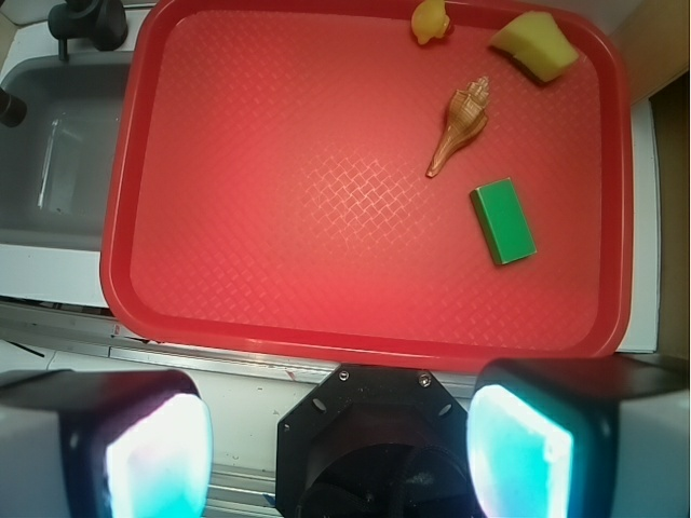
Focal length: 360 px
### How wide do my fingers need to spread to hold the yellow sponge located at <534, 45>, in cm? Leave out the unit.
4.1

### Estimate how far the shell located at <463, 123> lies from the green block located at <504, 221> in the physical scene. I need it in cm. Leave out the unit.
8.0

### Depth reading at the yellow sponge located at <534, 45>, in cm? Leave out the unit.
26.4

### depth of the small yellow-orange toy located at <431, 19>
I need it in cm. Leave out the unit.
27.0

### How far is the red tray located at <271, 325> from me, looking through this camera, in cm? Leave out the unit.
27.9

